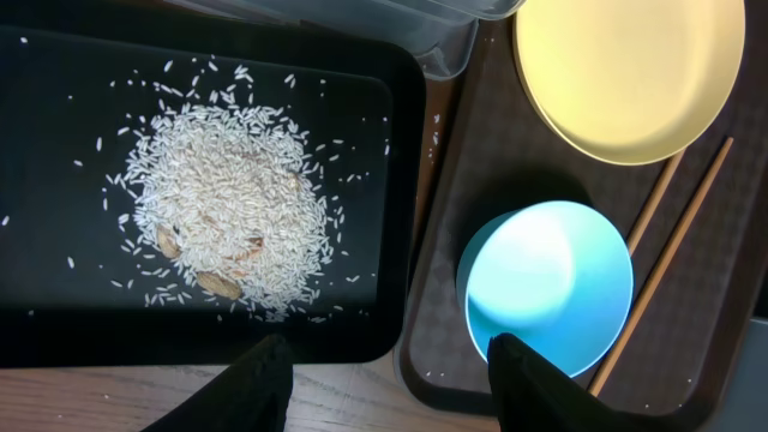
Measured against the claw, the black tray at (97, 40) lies left.
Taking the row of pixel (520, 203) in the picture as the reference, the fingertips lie below it.
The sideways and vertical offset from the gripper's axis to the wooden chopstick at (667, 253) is 231 millimetres right and 94 millimetres down.
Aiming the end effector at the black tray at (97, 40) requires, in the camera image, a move up.
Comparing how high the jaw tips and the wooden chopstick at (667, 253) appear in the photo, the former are lower.
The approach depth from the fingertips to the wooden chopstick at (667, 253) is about 201 millimetres.
